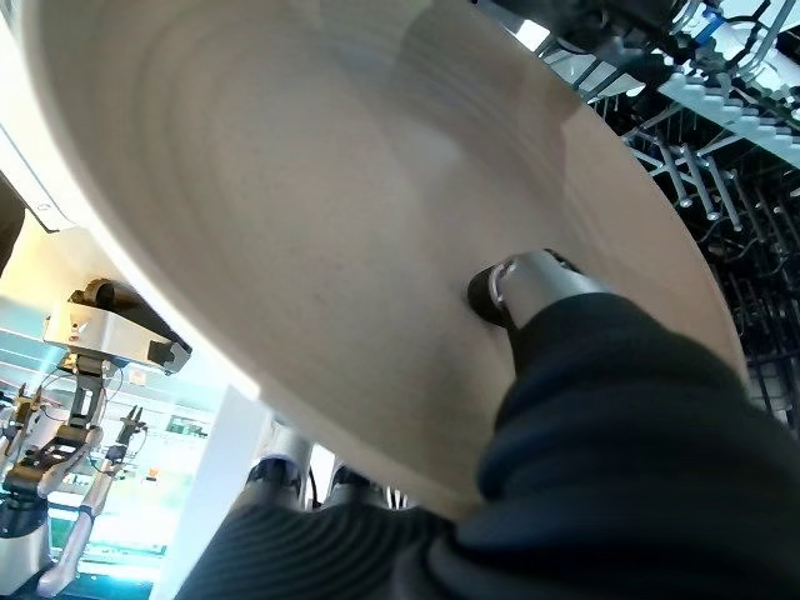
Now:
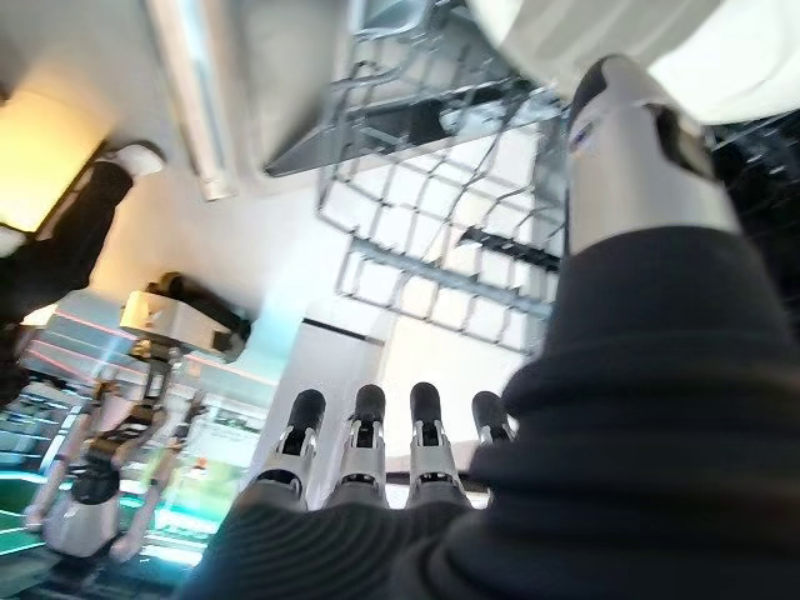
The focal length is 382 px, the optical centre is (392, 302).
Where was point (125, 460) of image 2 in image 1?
[53, 486]
